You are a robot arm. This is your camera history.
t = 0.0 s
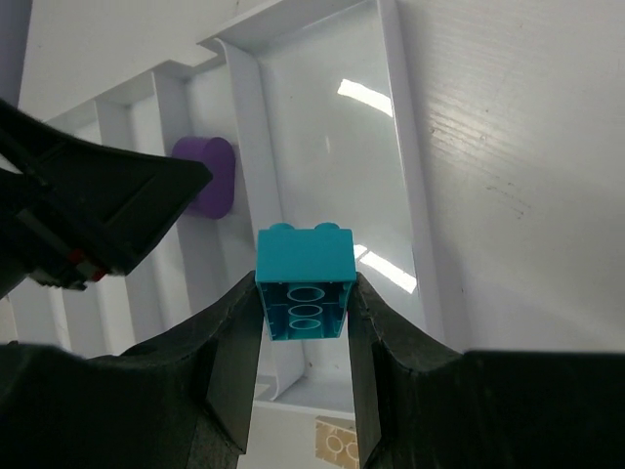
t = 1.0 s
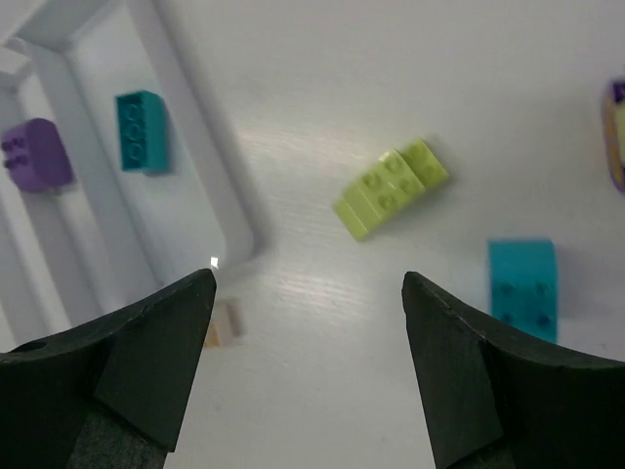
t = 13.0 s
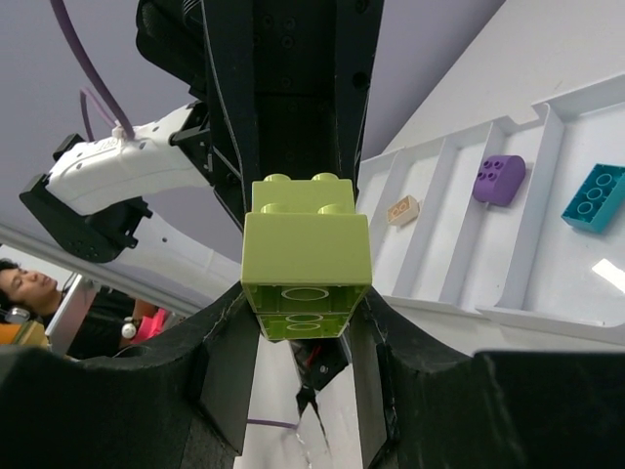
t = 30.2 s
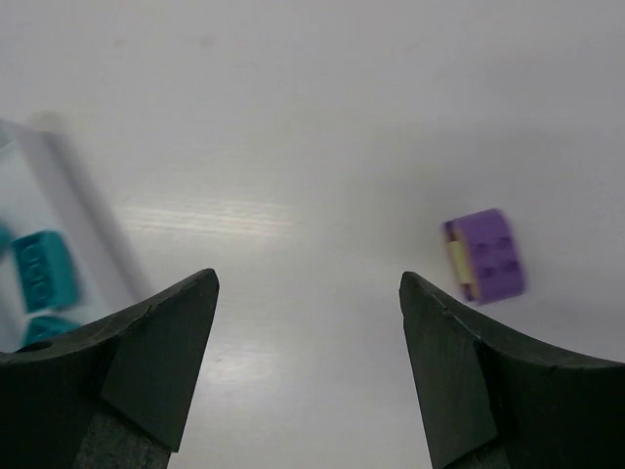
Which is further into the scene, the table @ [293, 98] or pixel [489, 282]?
the table @ [293, 98]
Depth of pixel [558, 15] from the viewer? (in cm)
30.7 cm
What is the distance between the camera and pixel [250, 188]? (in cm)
32.3 cm
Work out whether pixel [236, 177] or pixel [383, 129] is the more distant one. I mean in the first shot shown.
pixel [236, 177]
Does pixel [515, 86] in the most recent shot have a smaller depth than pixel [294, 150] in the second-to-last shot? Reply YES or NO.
NO
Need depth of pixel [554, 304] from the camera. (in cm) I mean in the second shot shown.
19.2 cm
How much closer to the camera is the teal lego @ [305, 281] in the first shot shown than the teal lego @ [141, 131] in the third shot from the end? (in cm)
18.3 cm
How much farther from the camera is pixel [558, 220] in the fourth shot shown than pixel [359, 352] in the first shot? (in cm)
20.3 cm
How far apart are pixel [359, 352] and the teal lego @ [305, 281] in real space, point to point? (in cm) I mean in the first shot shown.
4.0 cm
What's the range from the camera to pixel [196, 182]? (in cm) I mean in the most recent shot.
32.7 cm
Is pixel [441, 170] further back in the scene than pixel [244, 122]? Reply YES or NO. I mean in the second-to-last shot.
YES
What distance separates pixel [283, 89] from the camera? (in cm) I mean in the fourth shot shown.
32.4 cm
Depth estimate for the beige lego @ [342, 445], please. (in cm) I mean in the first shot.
29.0 cm
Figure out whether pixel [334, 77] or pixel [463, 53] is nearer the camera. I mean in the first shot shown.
pixel [463, 53]
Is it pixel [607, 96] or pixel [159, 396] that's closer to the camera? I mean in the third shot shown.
pixel [159, 396]
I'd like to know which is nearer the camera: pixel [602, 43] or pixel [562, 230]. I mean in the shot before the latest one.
pixel [562, 230]
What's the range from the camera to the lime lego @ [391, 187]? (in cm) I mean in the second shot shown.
23.3 cm
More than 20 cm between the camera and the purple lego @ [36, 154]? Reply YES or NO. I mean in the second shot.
YES
